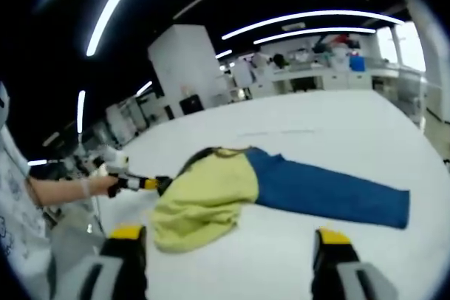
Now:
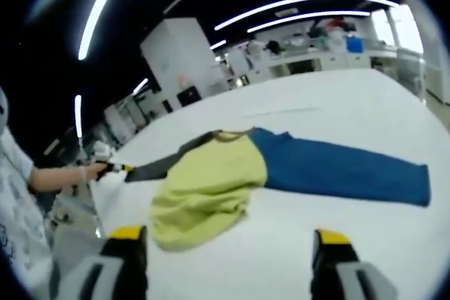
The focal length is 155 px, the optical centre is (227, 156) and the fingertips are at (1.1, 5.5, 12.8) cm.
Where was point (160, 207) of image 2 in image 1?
[162, 214]
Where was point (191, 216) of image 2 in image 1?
[189, 224]
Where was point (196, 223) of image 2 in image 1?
[193, 230]
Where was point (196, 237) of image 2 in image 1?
[193, 243]
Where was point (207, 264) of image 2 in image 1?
[201, 266]
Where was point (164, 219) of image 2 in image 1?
[165, 225]
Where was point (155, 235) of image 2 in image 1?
[156, 238]
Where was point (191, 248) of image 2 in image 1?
[188, 252]
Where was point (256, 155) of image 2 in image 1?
[250, 174]
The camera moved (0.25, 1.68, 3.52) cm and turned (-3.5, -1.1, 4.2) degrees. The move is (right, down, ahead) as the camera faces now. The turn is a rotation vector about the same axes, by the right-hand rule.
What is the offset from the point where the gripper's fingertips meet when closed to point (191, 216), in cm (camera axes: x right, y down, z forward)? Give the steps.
Same point in image 1: (189, 224)
Lens distortion: small
With the camera's turn undone = (189, 224) rotated by (3.5, 1.1, -4.2) degrees = (198, 215)
Parallax in x = 198 − 191 = 7 px, too small to triangulate
Depth ≈ 23.2 cm
Right of the camera ≈ -5.8 cm
Down from the camera ≈ 9.6 cm
Offset = (right, down, depth) − fingertips = (-5.8, 9.6, 23.2) − (1.1, 5.5, 12.8) = (-6.9, 4.1, 10.4) cm
Between the fingers? no
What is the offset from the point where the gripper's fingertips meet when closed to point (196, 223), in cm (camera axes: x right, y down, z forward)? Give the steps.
Same point in image 1: (193, 230)
Lens distortion: small
With the camera's turn undone = (193, 230) rotated by (3.5, 1.1, -4.2) degrees = (202, 221)
Parallax in x = 202 − 196 = 6 px, too small to triangulate
Depth ≈ 23.1 cm
Right of the camera ≈ -5.0 cm
Down from the camera ≈ 10.8 cm
Offset = (right, down, depth) − fingertips = (-5.0, 10.8, 23.1) − (1.1, 5.5, 12.8) = (-6.1, 5.3, 10.3) cm
Between the fingers? no
